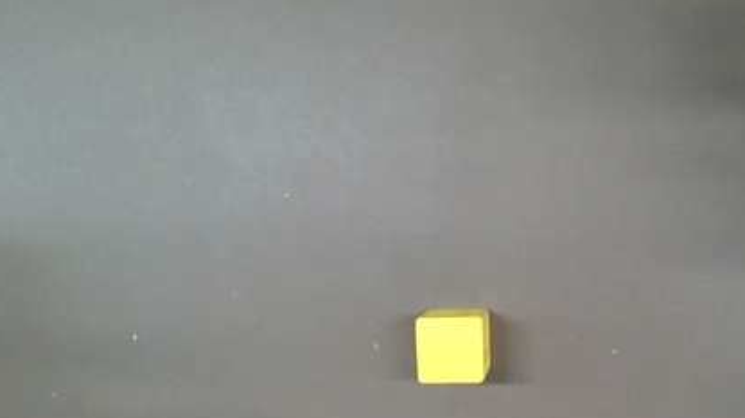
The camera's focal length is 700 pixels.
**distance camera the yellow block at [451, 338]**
51.1 centimeters

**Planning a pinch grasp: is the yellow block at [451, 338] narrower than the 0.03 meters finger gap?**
no

